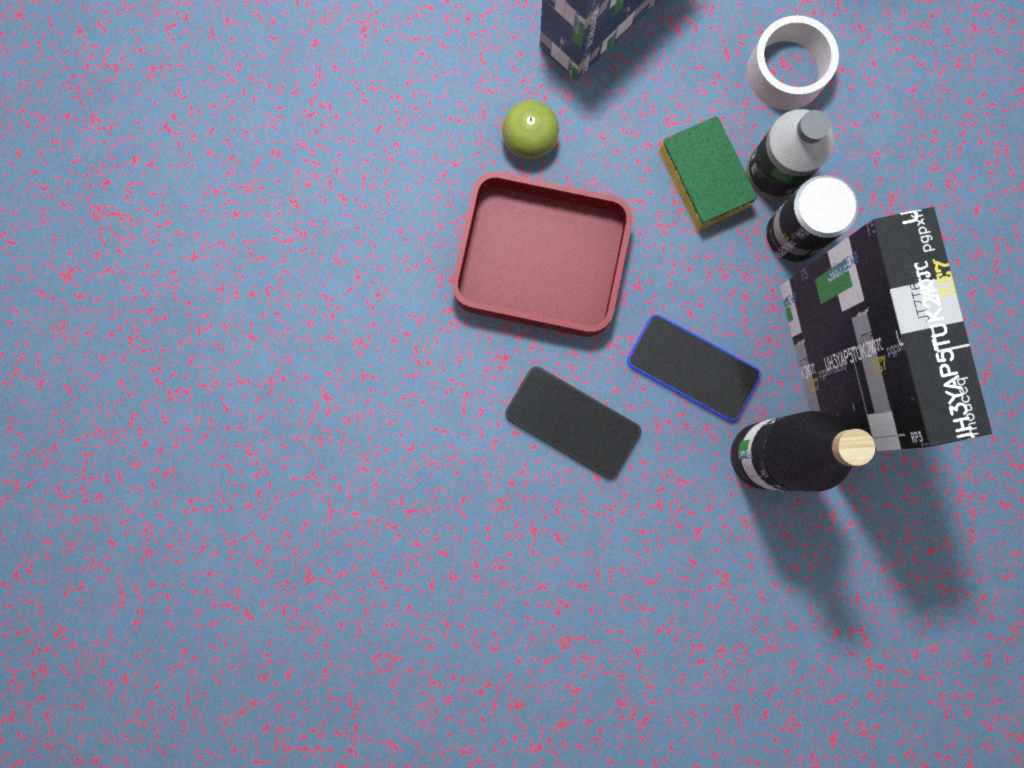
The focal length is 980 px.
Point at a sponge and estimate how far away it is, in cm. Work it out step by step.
Location: (707, 173)
Opposite edges: (686, 129), (728, 216)
Span in pixels = √((728 - 686)² + (216 - 129)²) = 97 px
Physical span ≈ 11.0 cm
Depth = focal length × physical span / span in pixels = 980 × 11.0 / 97 = 111.1 cm
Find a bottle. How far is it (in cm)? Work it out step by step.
Location: (799, 452)
Opposite edges: (802, 412), (802, 490)
Span in pixels = 490 - 412 = 78 px
Physical span ≈ 7.2 cm
Depth = focal length × physical span / span in pixels = 980 × 7.2 / 78 = 90.5 cm
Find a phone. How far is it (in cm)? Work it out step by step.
Location: (573, 422)
Opposite edges: (518, 390), (628, 455)
Span in pixels = √((628 - 518)² + (455 - 390)²) = 128 px
Physical span ≈ 14.3 cm
Depth = focal length × physical span / span in pixels = 980 × 14.3 / 128 = 109.5 cm
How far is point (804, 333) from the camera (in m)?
1.07
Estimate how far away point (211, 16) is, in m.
1.16
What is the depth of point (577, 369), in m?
1.12
